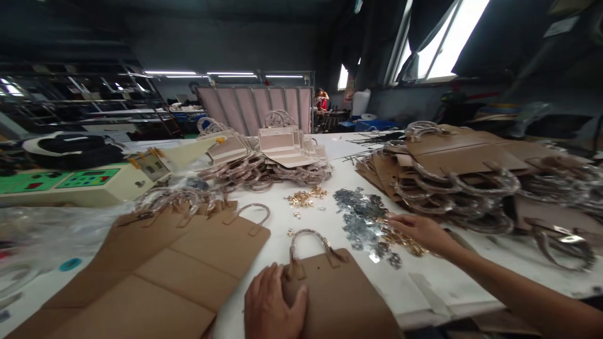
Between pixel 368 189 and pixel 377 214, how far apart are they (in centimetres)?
17.7

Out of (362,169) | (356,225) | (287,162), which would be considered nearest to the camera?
(356,225)

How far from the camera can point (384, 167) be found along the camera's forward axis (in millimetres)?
692

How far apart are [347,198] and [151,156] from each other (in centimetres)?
92.6

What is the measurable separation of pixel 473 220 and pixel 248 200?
0.76 m

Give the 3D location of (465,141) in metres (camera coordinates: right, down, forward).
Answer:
(0.585, -0.143, 0.553)

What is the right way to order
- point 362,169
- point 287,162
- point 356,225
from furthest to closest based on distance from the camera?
point 362,169 → point 287,162 → point 356,225

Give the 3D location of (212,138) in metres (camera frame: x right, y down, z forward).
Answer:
(-0.482, -0.215, 0.754)

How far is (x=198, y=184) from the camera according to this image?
638 mm

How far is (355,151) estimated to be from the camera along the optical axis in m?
1.13

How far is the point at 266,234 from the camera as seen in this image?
0.45 m

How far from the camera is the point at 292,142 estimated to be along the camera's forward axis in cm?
81.6

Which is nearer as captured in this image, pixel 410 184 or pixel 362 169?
pixel 410 184

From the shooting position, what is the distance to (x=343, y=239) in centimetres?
42.6

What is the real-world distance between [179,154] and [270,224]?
72.3 centimetres

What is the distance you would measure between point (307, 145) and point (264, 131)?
0.29m

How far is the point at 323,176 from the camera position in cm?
63.9

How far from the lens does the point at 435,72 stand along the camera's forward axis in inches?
89.17

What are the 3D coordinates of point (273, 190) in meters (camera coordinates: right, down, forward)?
(-0.152, 0.123, 0.669)

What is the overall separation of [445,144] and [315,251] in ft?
2.24

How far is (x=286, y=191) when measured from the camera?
0.66m
